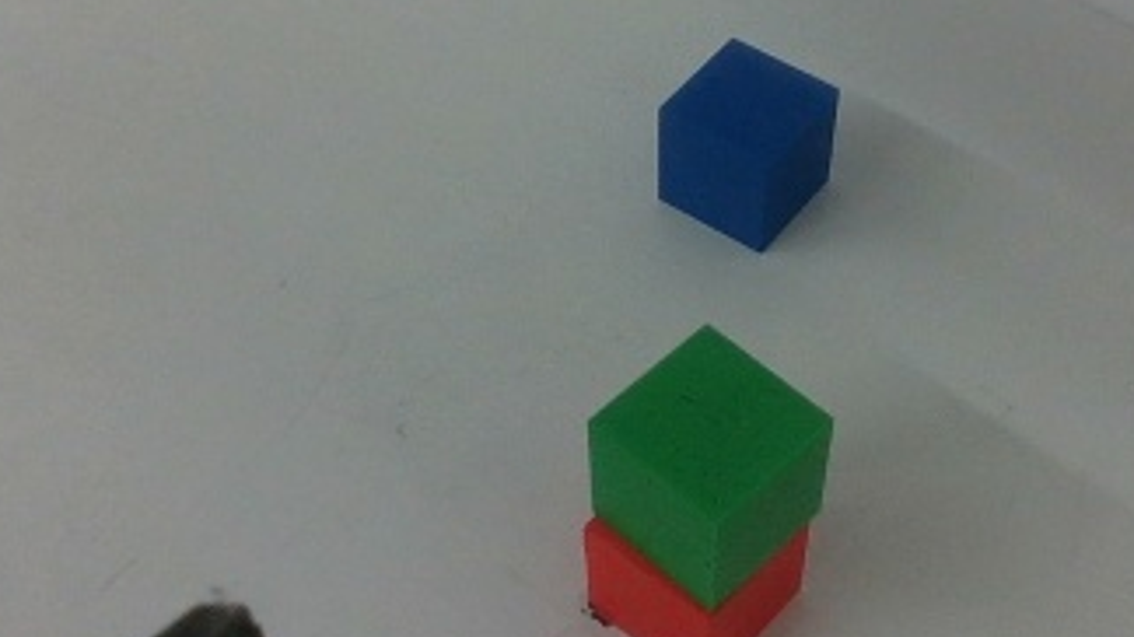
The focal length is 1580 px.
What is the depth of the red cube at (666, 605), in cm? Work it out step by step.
Real size ≈ 6.2 cm
Opposite edges: (590, 603), (783, 609)
Size in pixels = √((783 - 590)² + (609 - 603)²) = 193 px
Depth = focal length × real size / size in pixels = 1580 × 6.2 / 193 = 50.8 cm
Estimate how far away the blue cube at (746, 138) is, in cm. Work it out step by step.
Real size ≈ 6.7 cm
Opposite edges: (704, 223), (784, 63)
Size in pixels = √((784 - 704)² + (223 - 63)²) = 179 px
Depth = focal length × real size / size in pixels = 1580 × 6.7 / 179 = 59.1 cm
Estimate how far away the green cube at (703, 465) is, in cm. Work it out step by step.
Real size ≈ 6.4 cm
Opposite edges: (636, 543), (779, 380)
Size in pixels = √((779 - 636)² + (543 - 380)²) = 217 px
Depth = focal length × real size / size in pixels = 1580 × 6.4 / 217 = 46.6 cm
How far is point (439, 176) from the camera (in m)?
0.625
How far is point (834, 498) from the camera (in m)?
0.544
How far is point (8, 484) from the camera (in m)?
0.540
